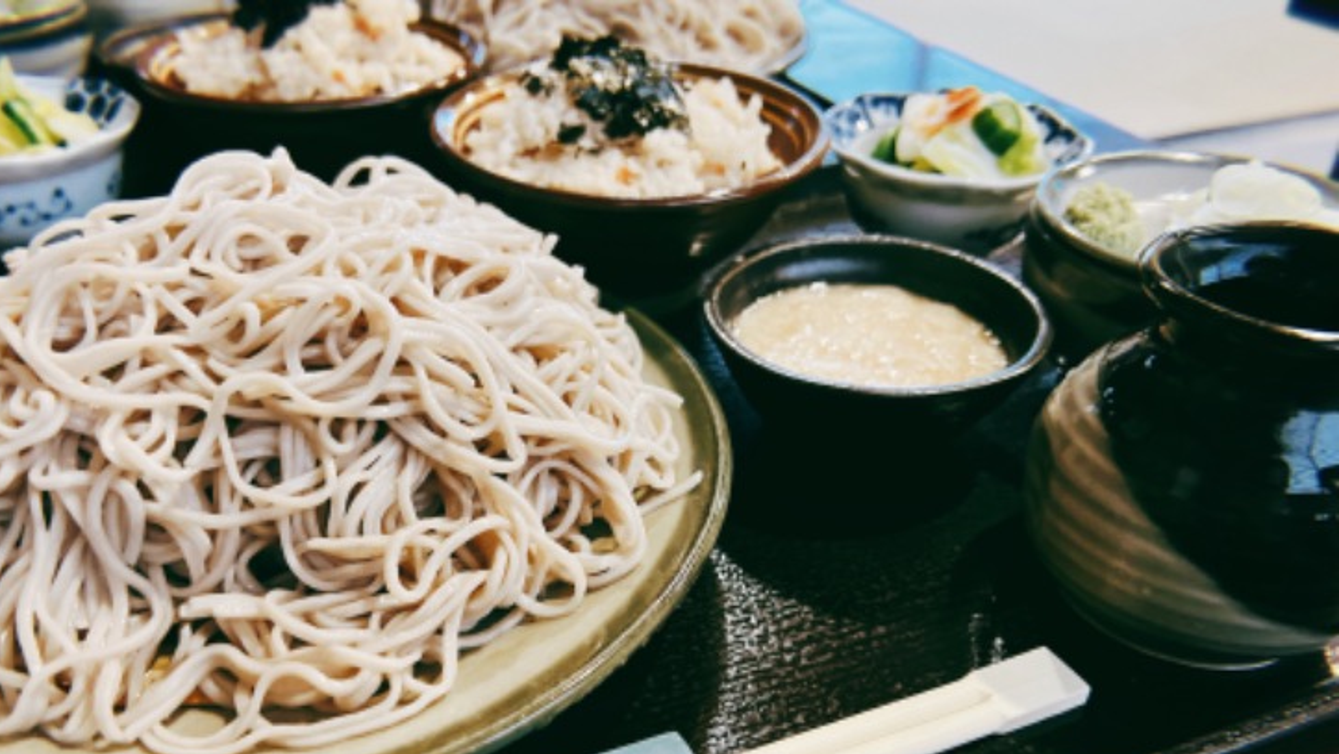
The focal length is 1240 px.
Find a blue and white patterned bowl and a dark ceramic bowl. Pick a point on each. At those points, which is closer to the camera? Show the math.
Blue and white patterned bowl: at (930, 191), depth ≈ 41.3 cm
Dark ceramic bowl: at (641, 223), depth ≈ 37.5 cm
Depths: 37.5 < 41.3
Closer: dark ceramic bowl
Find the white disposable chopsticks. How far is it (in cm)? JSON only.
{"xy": [871, 741], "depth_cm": 27.9}
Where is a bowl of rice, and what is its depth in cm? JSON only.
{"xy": [632, 156], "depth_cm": 40.1}
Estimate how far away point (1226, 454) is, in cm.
27.2
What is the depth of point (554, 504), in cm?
30.4
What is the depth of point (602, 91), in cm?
40.8
